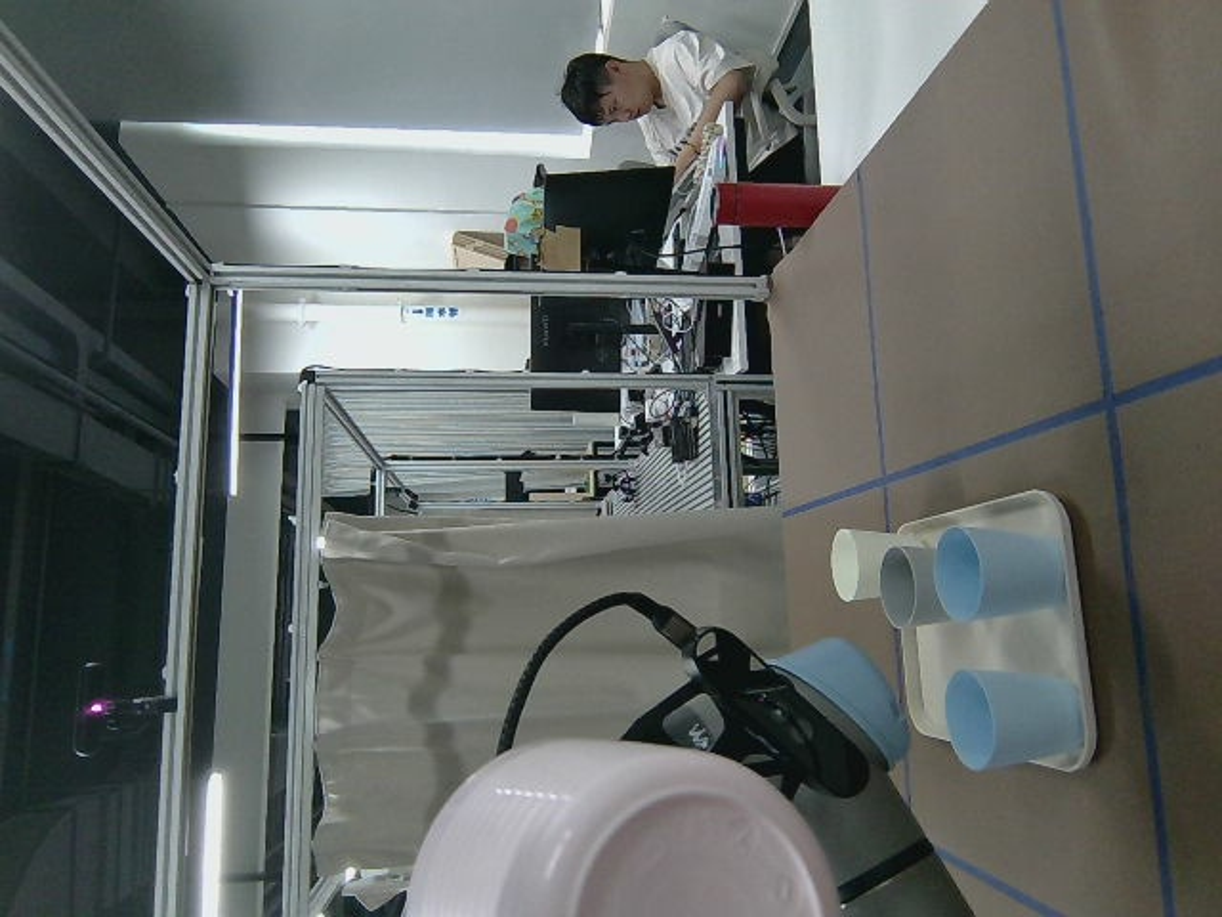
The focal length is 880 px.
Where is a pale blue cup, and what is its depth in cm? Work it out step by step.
Pixel: (1007, 717)
Edges: (947, 724), (1079, 705)
Span in pixels = √((1079 − 947)² + (724 − 705)²) = 133 px
Real span ≈ 9.9 cm
Distance = focal length × real span / span in pixels = 880 × 9.9 / 133 = 65.5 cm
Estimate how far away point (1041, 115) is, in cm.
72.8
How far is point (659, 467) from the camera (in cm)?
267.6
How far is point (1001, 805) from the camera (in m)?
0.792
